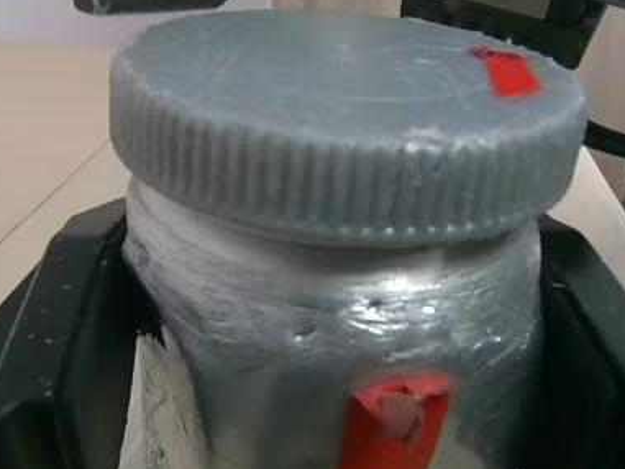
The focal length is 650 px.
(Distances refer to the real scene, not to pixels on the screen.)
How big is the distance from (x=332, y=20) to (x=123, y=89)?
0.04 metres

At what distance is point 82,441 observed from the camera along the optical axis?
0.06 m

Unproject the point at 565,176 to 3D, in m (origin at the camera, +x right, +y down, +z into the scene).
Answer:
(0.024, -0.006, 0.066)

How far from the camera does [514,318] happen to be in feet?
0.23

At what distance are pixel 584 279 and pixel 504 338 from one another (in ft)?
0.05

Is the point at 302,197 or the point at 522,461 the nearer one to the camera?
the point at 302,197

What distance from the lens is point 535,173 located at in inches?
2.43

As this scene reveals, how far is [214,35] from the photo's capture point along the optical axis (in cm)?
7.7

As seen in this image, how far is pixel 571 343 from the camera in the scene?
0.07 metres

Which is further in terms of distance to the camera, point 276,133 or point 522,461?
point 522,461

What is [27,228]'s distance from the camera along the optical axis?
0.37 metres

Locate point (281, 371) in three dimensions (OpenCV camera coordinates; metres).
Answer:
(-0.003, 0.013, 0.064)

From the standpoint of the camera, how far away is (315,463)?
2.74 inches

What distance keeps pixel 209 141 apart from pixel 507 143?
2.6 cm

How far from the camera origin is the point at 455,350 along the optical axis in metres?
0.07

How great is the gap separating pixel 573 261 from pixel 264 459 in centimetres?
4.2

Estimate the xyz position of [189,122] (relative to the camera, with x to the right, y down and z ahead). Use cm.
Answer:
(-1.1, -1.0, 5.7)

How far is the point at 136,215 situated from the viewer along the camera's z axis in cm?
7.0
